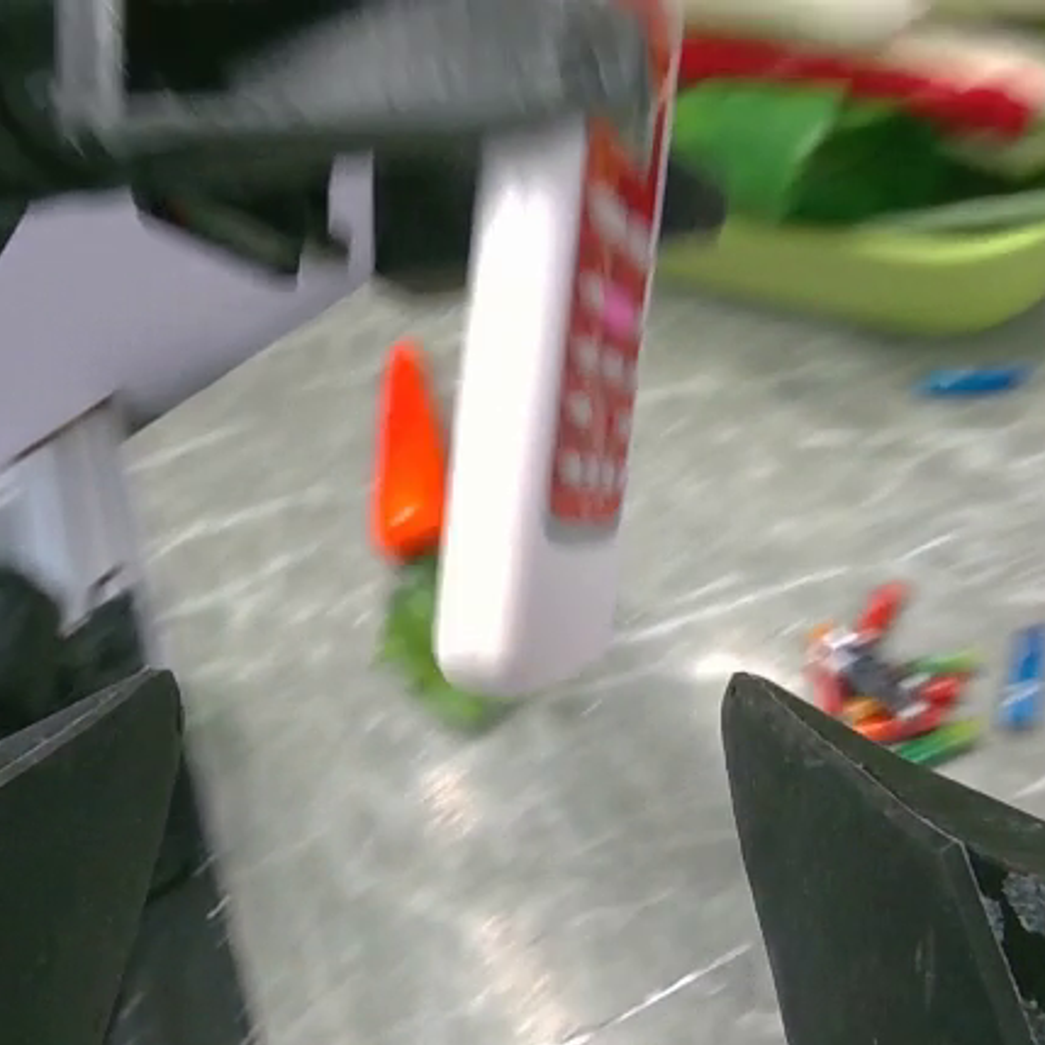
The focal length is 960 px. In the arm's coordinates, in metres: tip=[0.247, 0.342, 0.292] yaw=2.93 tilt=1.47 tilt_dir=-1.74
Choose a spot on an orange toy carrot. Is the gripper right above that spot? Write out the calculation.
Orange toy carrot: pixel (410, 449)
Going straight down, the gripper lands at: (742, 1007)
Offset right in the image ≈ -0.133 m
Offset up in the image ≈ 0.287 m
Image right, in the arm's axes = (cos(yaw), sin(yaw)) = (cos(2.93), sin(2.93)) = (-0.978, 0.210)
Image up, in the arm's axes = (-sin(yaw), cos(yaw)) = (-0.210, -0.978)
Move = offset right × image right + offset up × image up = -0.133 × (-0.978, 0.210) + 0.287 × (-0.210, -0.978) = (0.070, -0.309) m
Target = tip + move = (0.247, 0.342) + (0.070, -0.309) = (0.317, 0.033) m
Length of the move = √(0.070² + (-0.309)²) = 0.317 m
Lined up (within 0.02 m)? 0.317 ≥ 0.02, so no
